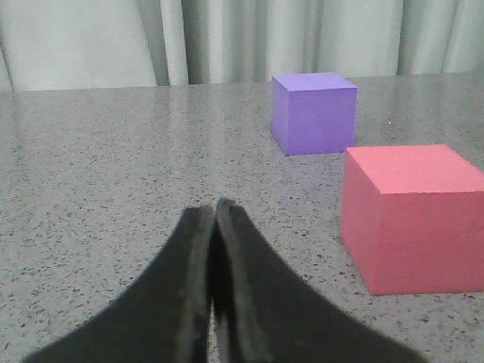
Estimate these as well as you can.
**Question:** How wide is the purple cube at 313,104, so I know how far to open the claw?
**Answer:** I'd estimate 7.7cm.

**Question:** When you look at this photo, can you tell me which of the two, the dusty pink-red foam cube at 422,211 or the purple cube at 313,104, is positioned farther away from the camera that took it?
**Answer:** The purple cube lies farther out.

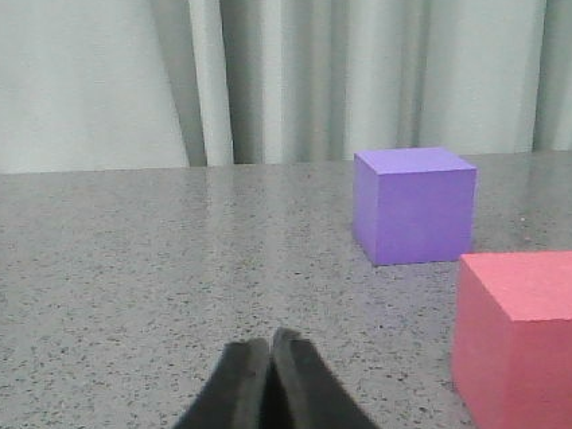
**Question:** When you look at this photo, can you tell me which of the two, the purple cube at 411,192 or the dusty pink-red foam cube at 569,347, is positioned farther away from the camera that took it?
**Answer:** The purple cube lies farther out.

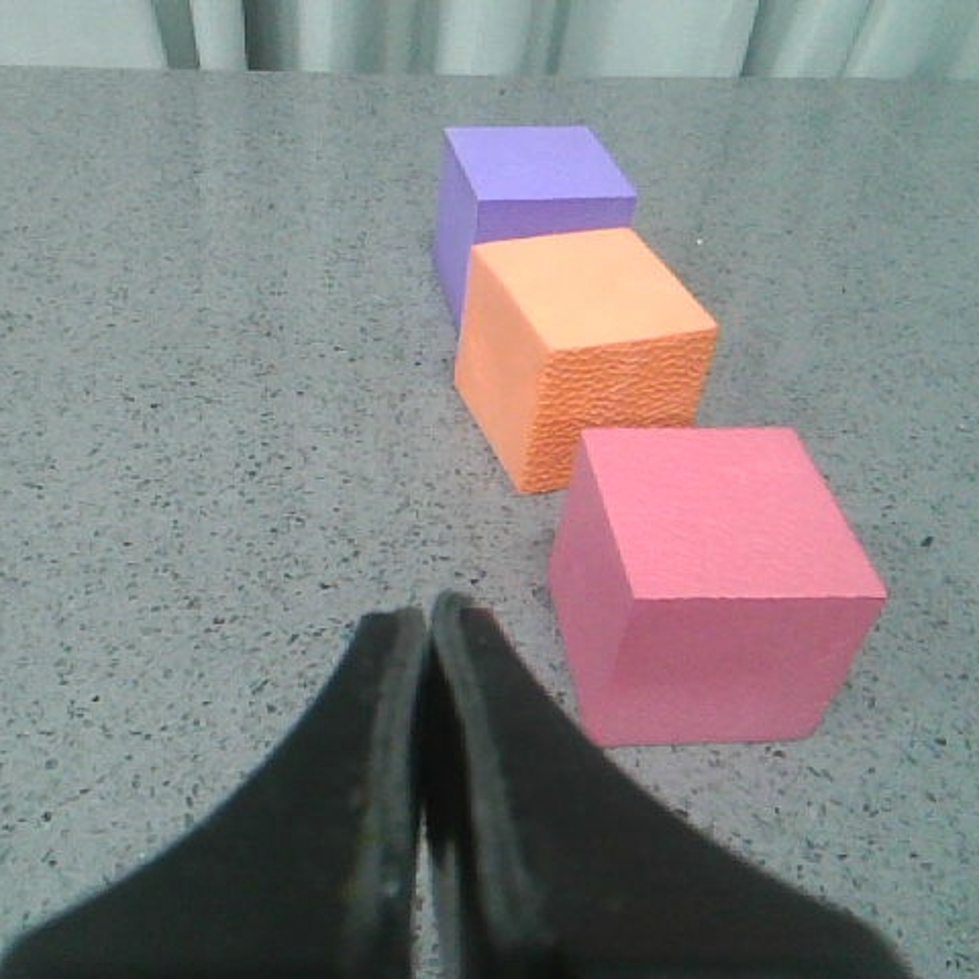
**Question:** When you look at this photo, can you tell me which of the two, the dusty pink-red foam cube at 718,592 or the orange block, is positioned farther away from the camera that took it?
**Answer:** The orange block lies farther out.

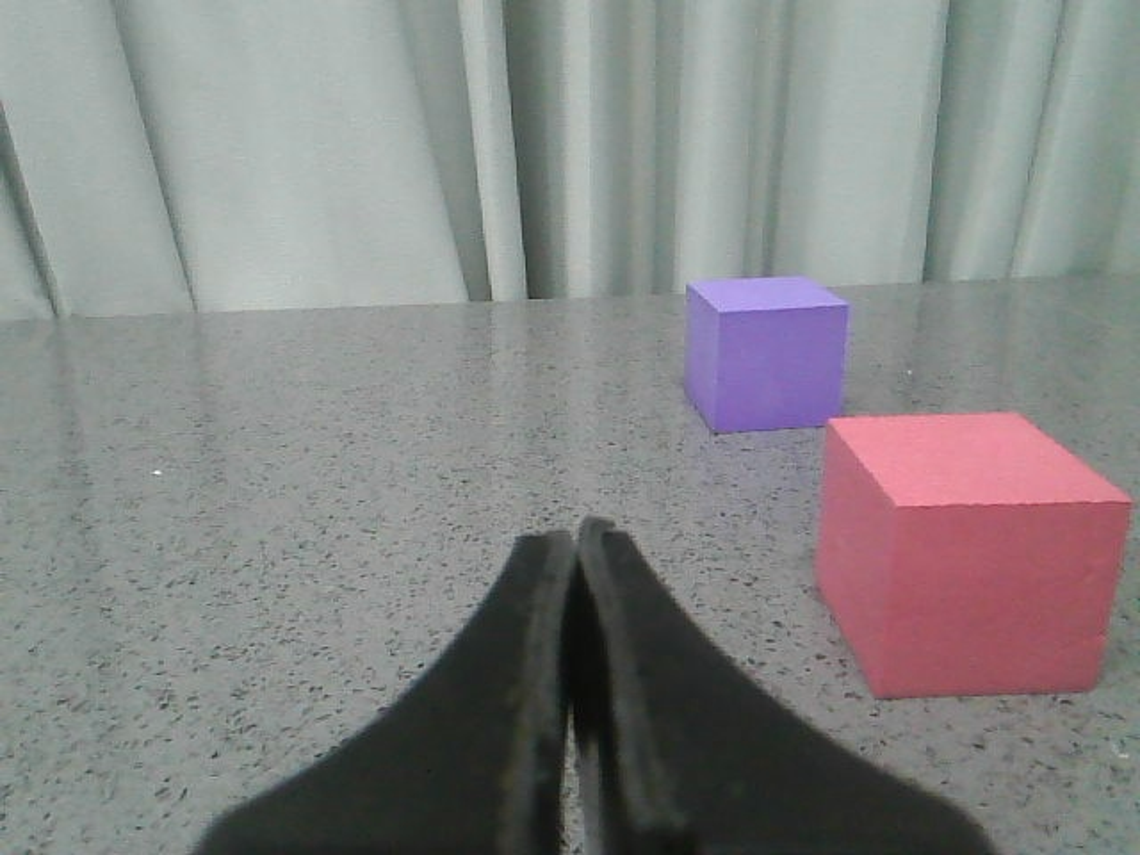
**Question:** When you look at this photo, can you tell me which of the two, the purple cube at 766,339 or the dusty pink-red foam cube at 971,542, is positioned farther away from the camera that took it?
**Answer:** The purple cube lies farther out.

